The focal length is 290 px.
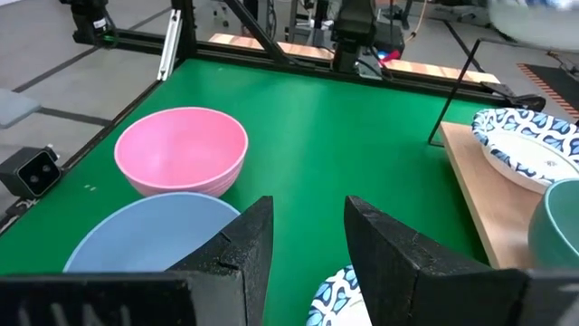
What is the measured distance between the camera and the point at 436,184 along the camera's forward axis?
43.3 cm

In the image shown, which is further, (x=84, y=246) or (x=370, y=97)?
(x=370, y=97)

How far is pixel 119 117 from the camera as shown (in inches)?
19.23

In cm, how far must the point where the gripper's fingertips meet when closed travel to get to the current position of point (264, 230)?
3.5

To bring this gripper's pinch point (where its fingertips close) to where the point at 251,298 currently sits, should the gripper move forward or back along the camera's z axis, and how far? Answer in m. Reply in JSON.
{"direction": "back", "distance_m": 0.043}

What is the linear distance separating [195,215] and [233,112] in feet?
0.908

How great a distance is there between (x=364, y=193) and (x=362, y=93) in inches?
11.59

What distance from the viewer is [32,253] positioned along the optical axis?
0.301 m

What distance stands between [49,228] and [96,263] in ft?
0.415

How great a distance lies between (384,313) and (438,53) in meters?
3.795

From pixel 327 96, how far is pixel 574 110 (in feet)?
9.558

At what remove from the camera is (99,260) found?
25.3 cm

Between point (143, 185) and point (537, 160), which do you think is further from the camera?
point (537, 160)

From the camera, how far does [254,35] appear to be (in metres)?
0.636

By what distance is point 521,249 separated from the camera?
305mm

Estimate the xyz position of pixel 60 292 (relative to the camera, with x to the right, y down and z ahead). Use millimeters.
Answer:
(-26, 15, 33)

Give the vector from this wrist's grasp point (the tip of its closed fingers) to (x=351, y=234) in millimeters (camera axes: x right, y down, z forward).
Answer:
(11, 5, -11)

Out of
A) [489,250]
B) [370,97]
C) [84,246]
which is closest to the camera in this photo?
[84,246]

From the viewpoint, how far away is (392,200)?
40.0 centimetres

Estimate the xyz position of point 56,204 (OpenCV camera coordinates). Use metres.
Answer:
(-0.277, 0.048, 0.348)

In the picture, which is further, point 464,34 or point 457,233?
point 464,34

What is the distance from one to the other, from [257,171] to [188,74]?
0.332 m

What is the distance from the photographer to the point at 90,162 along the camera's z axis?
0.405m

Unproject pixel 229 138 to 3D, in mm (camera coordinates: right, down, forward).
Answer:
(-78, -34, 390)

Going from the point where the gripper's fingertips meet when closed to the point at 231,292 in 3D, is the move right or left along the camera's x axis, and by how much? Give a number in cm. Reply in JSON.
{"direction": "left", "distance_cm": 2.0}

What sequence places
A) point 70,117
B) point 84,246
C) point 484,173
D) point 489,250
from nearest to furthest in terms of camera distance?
point 84,246, point 489,250, point 484,173, point 70,117

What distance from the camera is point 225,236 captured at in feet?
0.238
